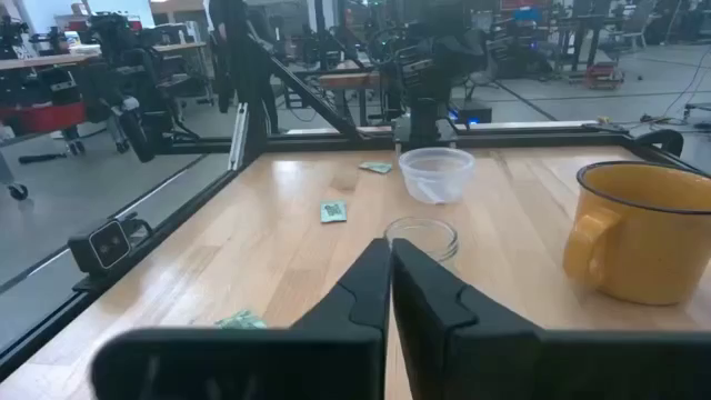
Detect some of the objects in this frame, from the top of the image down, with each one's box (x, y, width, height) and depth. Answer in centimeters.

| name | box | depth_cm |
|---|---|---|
| red plastic bin | [0, 102, 87, 32] | 323.4 |
| clear plastic bowl | [399, 148, 75, 56] | 47.5 |
| yellow enamel mug | [563, 161, 148, 143] | 27.3 |
| small green packet | [359, 162, 33, 12] | 62.9 |
| small green packet | [320, 201, 27, 22] | 49.5 |
| black camera | [68, 213, 84, 66] | 37.4 |
| clear glass jar | [384, 217, 75, 54] | 35.6 |
| small green packet | [216, 310, 51, 19] | 31.4 |

